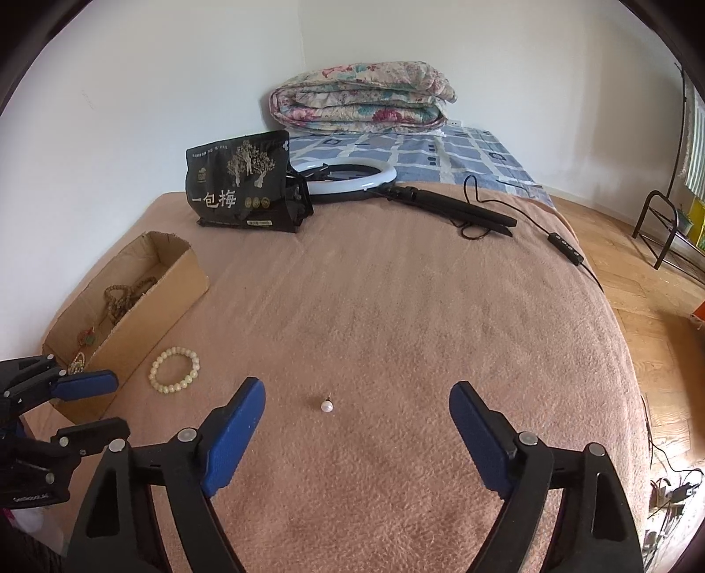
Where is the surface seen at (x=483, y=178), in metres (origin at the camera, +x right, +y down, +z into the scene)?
(0.302, -0.298, 0.533)

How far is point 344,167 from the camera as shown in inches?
22.35

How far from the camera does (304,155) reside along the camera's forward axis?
28.00 inches

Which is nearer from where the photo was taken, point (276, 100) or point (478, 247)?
point (478, 247)

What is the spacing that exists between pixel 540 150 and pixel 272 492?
1786mm

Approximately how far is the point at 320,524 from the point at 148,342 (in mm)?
253

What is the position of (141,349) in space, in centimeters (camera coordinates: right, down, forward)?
(-23.5, 4.8, 23.0)

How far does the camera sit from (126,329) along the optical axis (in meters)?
0.202

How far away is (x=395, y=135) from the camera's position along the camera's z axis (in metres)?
0.878

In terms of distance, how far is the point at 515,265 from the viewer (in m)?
0.303

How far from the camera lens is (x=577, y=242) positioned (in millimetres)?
371

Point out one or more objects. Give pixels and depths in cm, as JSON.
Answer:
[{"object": "pearl earring", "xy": [326, 406], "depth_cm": 19.5}]

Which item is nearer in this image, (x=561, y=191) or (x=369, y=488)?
(x=369, y=488)

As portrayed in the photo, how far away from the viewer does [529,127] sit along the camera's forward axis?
1.020 m

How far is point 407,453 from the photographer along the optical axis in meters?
0.170

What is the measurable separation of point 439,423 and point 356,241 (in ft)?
0.819

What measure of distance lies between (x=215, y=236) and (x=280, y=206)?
14.1cm

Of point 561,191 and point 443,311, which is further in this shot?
point 561,191
